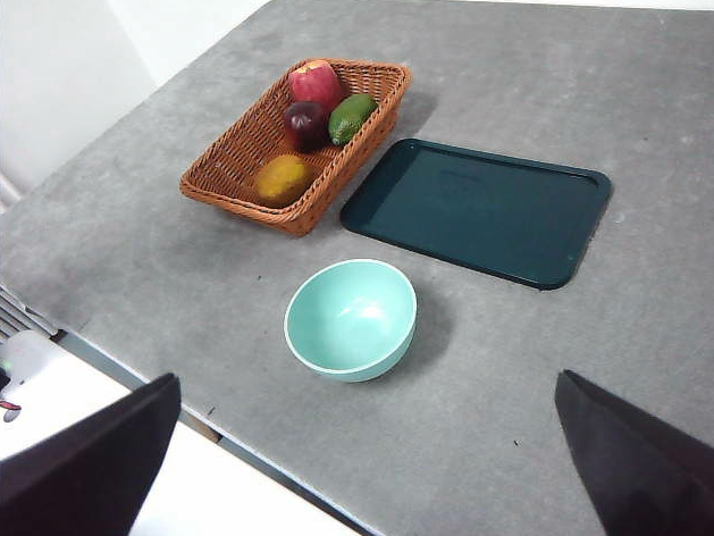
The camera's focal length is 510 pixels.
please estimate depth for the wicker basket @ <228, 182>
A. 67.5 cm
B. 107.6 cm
A.
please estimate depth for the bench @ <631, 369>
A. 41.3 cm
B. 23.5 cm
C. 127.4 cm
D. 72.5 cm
A.
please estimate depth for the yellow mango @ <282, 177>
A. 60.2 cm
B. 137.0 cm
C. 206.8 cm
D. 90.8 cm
A.
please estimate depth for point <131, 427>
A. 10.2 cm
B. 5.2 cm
A.
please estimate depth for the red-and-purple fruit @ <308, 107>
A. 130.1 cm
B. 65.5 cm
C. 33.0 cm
B.
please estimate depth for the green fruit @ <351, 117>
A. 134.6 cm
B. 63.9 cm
B.
